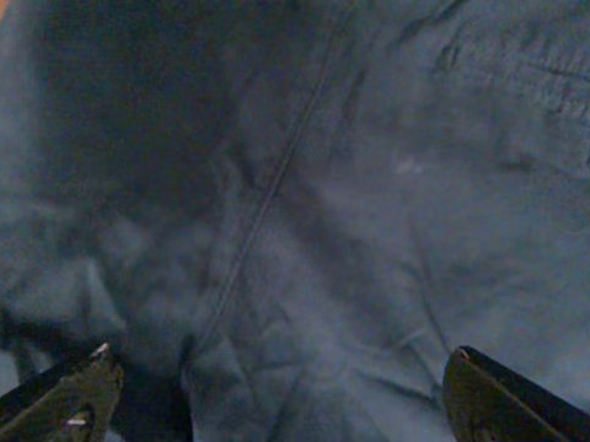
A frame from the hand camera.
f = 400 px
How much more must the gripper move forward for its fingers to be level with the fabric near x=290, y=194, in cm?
The fingertips would draw even with the fabric near x=290, y=194 after a forward move of 11.4 centimeters.
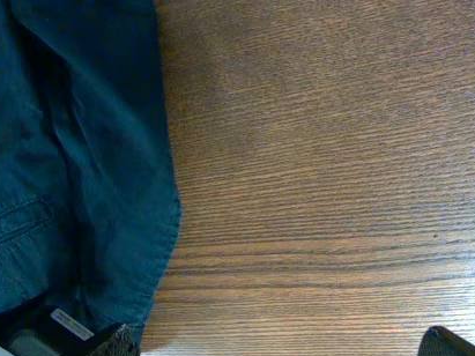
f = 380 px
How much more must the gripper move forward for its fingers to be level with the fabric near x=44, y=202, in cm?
The fingertips would draw even with the fabric near x=44, y=202 after a forward move of 14.8 centimeters.
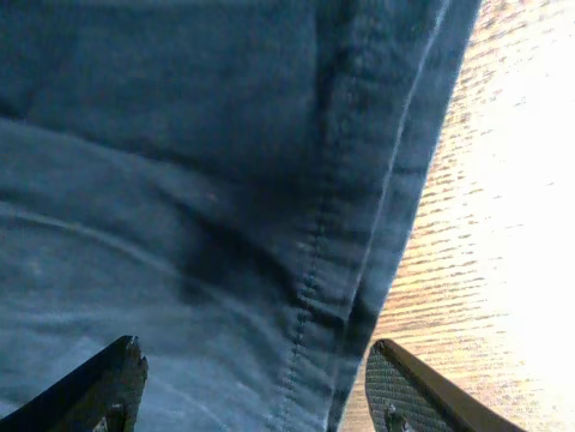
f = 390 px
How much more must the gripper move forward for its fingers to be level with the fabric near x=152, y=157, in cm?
The fingertips would draw even with the fabric near x=152, y=157 after a forward move of 1.3 centimeters.
